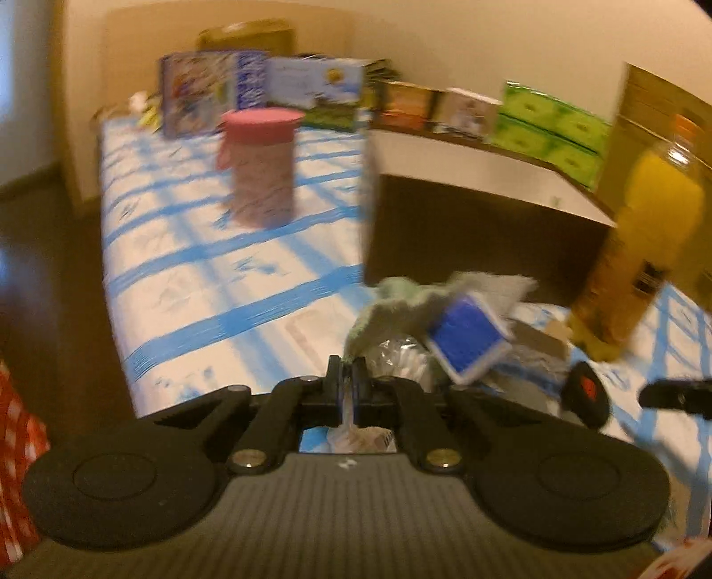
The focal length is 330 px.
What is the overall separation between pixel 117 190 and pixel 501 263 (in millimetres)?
586

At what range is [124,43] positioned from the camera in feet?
2.92

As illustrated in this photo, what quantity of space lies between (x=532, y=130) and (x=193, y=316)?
0.74 meters

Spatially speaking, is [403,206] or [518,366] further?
[403,206]

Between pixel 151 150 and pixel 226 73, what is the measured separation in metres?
0.28

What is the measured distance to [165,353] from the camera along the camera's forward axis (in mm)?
231

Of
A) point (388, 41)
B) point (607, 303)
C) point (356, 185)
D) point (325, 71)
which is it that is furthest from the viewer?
point (388, 41)

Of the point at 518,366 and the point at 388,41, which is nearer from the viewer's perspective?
the point at 518,366

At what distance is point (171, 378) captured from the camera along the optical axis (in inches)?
8.44

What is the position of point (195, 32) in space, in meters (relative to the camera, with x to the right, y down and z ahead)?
(-0.689, -1.124, 1.061)

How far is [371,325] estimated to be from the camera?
0.499ft

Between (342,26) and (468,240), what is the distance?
6.175ft

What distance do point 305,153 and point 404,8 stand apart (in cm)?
131.1

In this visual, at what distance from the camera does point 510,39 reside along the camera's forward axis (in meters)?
0.96

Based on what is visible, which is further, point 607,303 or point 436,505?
point 607,303

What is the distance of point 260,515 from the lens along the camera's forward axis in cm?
4.3

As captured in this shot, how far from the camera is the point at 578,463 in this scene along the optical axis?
4.7cm

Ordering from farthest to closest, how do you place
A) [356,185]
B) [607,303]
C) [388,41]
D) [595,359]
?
[388,41]
[356,185]
[595,359]
[607,303]

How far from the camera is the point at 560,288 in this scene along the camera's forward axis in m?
0.33

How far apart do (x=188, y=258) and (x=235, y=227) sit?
0.261 feet

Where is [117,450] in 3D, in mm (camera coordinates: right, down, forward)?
(-48, 35, 51)

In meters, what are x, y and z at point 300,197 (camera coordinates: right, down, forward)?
(-0.071, -0.126, 0.477)

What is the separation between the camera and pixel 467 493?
0.155 feet
